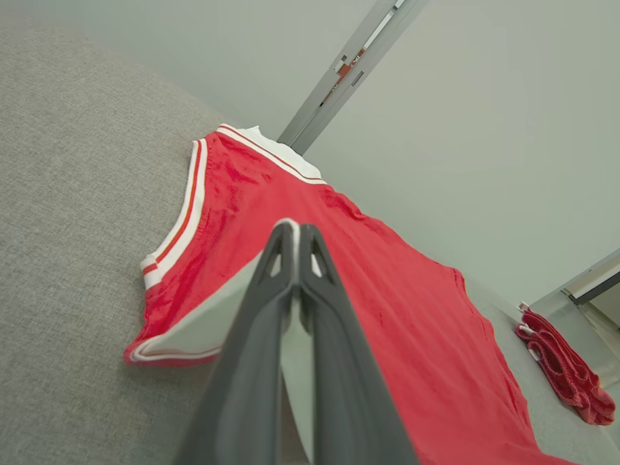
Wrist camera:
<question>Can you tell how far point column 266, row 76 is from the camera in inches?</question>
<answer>Roughly 27.1 inches from the viewpoint.</answer>
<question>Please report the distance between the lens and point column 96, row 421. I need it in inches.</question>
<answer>5.6 inches.</answer>
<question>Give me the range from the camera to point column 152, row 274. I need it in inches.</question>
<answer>Somewhere near 7.4 inches.</answer>
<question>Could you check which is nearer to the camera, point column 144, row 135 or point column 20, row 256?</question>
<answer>The nearer one is point column 20, row 256.</answer>
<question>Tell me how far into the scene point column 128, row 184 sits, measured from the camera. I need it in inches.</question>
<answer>About 9.1 inches from the camera.</answer>
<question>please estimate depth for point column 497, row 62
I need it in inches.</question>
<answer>I'd say 27.6 inches.</answer>
